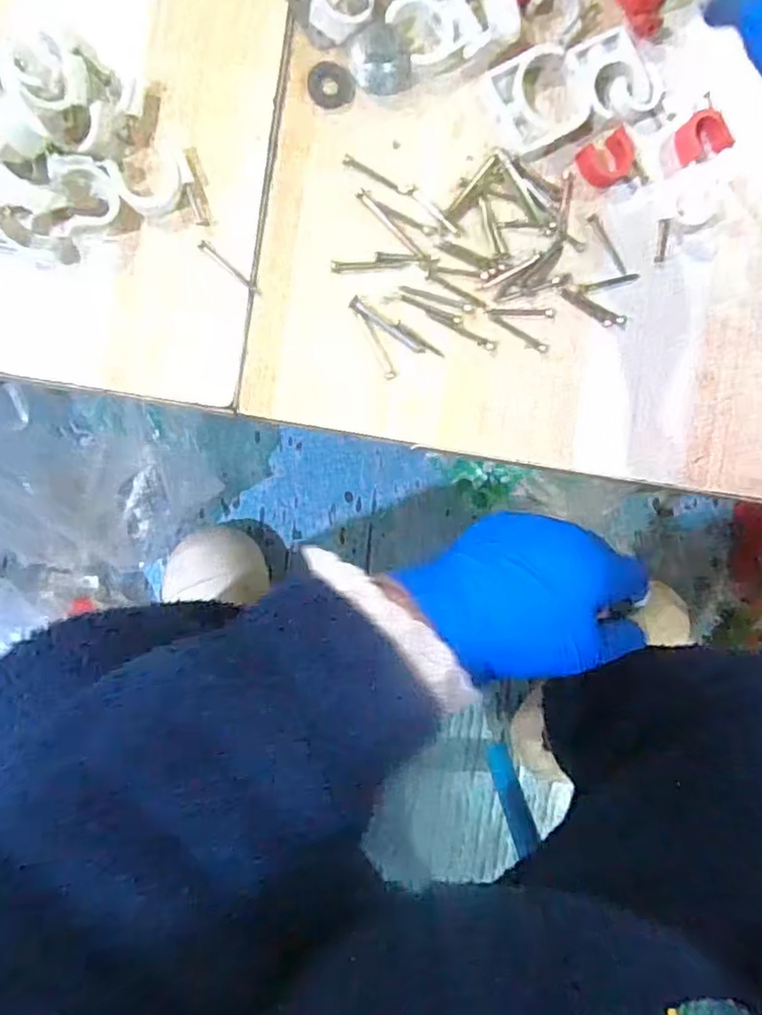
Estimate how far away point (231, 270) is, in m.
0.270
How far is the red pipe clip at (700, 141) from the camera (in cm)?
30.4
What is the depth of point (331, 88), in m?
0.276
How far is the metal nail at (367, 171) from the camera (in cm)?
28.1
